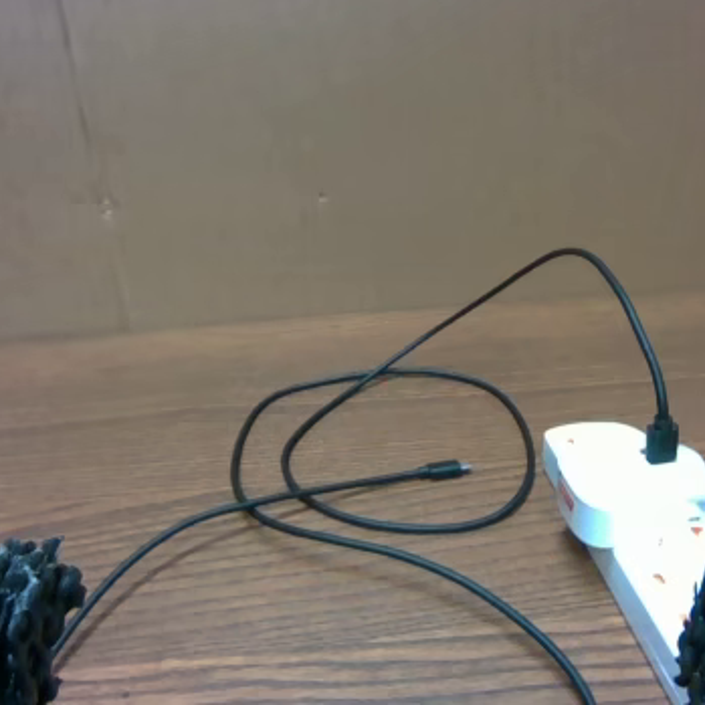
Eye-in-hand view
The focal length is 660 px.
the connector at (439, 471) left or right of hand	right
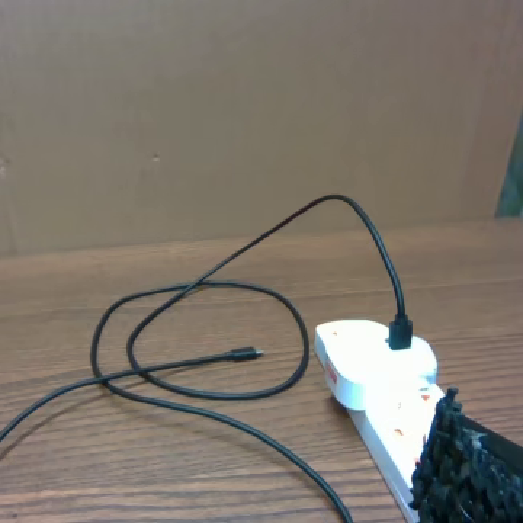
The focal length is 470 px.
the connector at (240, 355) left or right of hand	right
